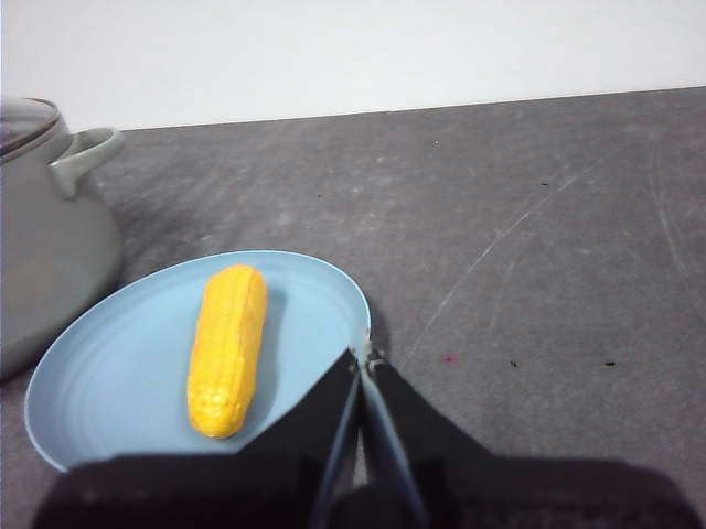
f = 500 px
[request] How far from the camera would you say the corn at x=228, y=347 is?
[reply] 27 centimetres or so.
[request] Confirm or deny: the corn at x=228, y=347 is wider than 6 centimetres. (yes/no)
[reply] no
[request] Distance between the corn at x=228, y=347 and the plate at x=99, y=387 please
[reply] The distance is about 9 centimetres.
